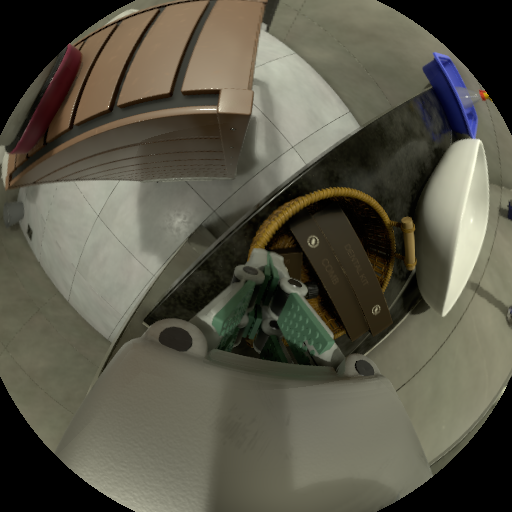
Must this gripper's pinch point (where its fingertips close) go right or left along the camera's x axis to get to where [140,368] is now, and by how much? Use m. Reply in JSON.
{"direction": "left", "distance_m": 0.023}

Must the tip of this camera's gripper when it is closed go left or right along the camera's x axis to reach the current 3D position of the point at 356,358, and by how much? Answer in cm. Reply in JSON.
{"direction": "right", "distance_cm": 3.1}

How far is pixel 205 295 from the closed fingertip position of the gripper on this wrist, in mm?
129

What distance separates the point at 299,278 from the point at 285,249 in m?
0.04

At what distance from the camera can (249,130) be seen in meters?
0.80

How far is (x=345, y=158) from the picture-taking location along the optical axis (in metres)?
0.18

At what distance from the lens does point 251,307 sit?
0.290 ft

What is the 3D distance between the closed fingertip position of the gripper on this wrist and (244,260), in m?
0.09

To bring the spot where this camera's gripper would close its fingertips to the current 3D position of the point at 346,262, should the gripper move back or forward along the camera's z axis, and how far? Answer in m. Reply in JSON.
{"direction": "forward", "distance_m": 0.052}

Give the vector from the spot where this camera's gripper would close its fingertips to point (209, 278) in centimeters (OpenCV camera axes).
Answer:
(-6.4, 0.6, 9.3)

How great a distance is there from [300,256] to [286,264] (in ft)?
0.06

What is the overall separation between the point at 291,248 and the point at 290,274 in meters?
0.03

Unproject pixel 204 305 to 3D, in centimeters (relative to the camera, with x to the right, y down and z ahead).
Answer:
(-7.5, 7.2, 23.4)

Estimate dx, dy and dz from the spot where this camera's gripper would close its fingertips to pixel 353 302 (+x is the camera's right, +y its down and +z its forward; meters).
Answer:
(0.120, 0.034, 0.057)

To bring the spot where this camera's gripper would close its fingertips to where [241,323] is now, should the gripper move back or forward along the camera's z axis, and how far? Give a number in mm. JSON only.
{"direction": "back", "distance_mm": 37}

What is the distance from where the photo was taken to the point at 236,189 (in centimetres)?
92.0

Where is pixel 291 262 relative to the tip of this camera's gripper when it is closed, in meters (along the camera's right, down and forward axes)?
(0.040, -0.016, 0.071)

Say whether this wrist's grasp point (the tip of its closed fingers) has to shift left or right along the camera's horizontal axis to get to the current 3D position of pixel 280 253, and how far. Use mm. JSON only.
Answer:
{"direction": "right", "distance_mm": 26}

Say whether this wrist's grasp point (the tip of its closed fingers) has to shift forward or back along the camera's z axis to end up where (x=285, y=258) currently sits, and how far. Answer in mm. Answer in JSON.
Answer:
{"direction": "forward", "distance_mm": 68}

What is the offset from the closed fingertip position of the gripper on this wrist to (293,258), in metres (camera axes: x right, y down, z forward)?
(0.042, -0.021, 0.070)
